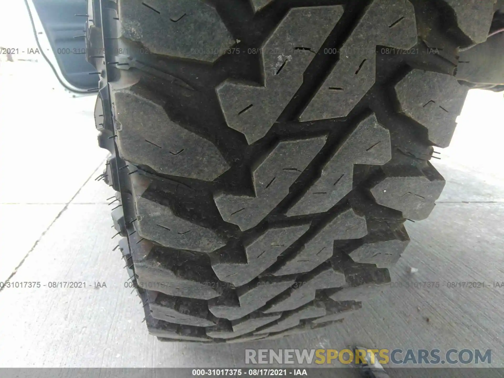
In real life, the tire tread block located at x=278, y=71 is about 0.10m long.
